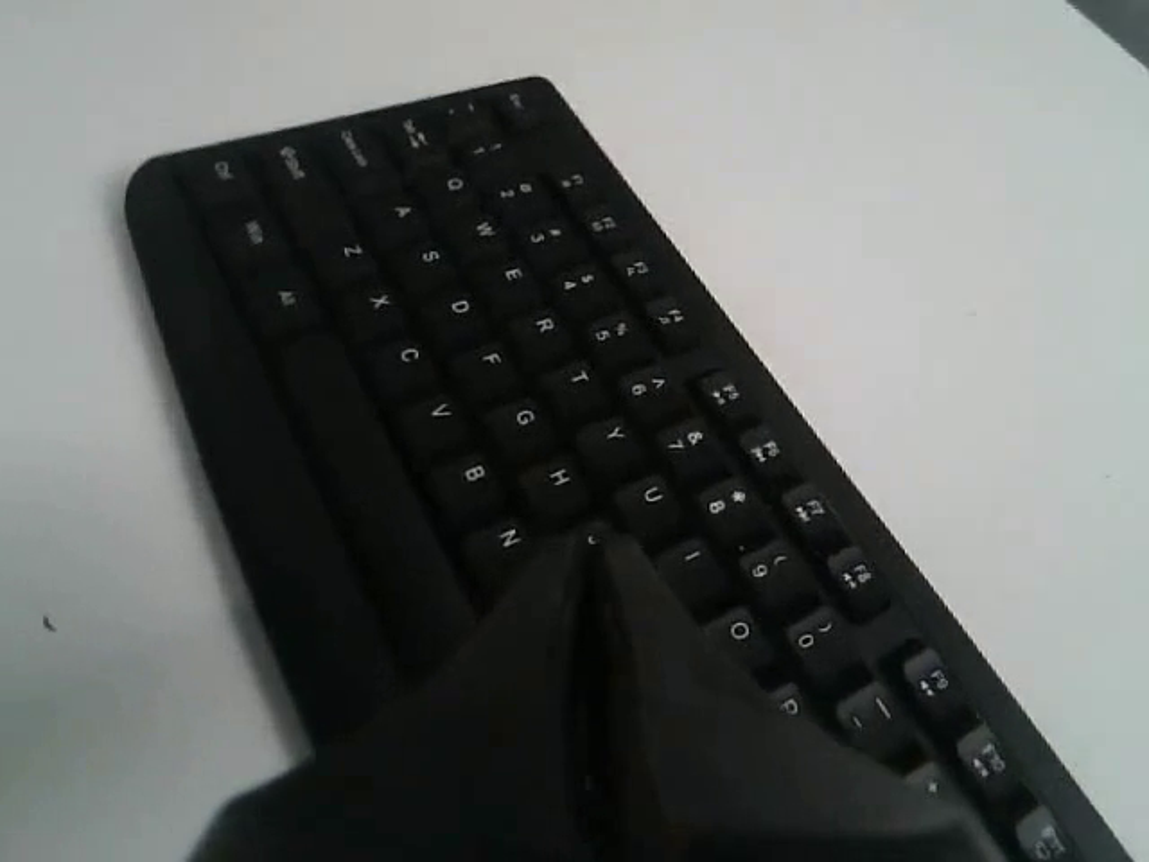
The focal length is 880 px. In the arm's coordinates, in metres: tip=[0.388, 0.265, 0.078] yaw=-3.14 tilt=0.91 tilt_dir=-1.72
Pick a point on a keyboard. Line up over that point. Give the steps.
Keyboard: pixel (451, 322)
Where the gripper would land: (486, 754)
Gap right in the image ~ -0.018 m
Gap up in the image ~ 0.107 m
Image right, in the arm's axes = (cos(yaw), sin(yaw)) = (cos(-3.14), sin(-3.14)) = (-1.000, -0.002)
Image up, in the arm's axes = (-sin(yaw), cos(yaw)) = (0.002, -1.000)
Move = gap right * image right + gap up * image up = -0.018 * (-1.000, -0.002) + 0.107 * (0.002, -1.000) = (0.018, -0.107) m
Target = tip + move = (0.388, 0.265) + (0.018, -0.107) = (0.406, 0.158) m
Distance to move = sqrt(0.018**2 + (-0.107)**2) = 0.109 m
Lined up to begin with (within 0.02 m)? 0.109 >= 0.02, so no
